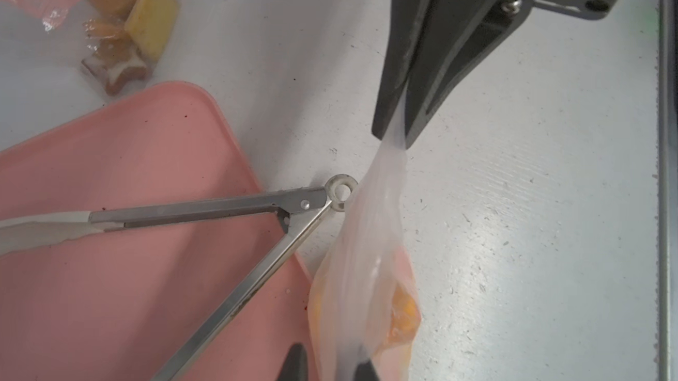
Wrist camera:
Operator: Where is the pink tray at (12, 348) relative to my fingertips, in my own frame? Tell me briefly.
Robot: Estimate: 17 centimeters left, 9 centimeters down and 6 centimeters forward.
